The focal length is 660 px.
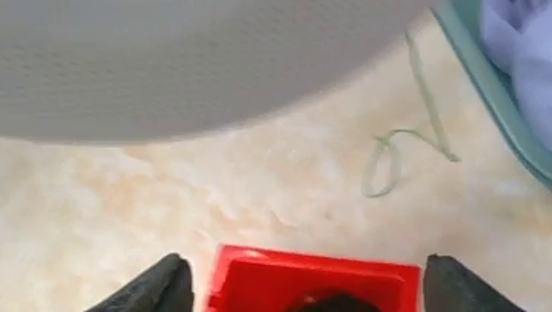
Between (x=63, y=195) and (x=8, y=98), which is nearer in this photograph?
(x=8, y=98)

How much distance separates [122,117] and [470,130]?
1.020 feet

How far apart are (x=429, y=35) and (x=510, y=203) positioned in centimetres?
15.7

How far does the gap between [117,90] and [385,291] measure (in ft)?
0.695

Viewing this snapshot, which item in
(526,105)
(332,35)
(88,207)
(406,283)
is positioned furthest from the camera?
(88,207)

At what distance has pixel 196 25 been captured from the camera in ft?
0.624

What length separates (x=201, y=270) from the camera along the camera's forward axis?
1.564ft

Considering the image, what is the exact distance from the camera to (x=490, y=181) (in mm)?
443

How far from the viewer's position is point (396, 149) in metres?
0.477

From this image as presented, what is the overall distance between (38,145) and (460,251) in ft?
1.202

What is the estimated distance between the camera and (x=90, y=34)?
0.186 meters

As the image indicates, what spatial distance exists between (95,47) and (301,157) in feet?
1.038

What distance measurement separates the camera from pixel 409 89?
498mm

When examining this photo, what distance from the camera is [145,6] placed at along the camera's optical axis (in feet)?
0.593

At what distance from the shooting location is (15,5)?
0.174 meters

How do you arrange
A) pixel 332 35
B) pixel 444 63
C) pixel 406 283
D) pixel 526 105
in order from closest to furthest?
pixel 332 35, pixel 406 283, pixel 526 105, pixel 444 63

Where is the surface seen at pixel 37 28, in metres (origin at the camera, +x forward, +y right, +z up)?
(0.182, -0.063, 0.034)

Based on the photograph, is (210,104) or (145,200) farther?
(145,200)

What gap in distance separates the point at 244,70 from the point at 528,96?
0.282 m

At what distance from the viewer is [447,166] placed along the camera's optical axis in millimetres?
459

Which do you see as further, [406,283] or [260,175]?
[260,175]

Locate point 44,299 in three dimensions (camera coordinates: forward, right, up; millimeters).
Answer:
(504, -172, -107)

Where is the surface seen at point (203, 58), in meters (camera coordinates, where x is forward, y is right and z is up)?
(0.202, -0.022, 0.029)
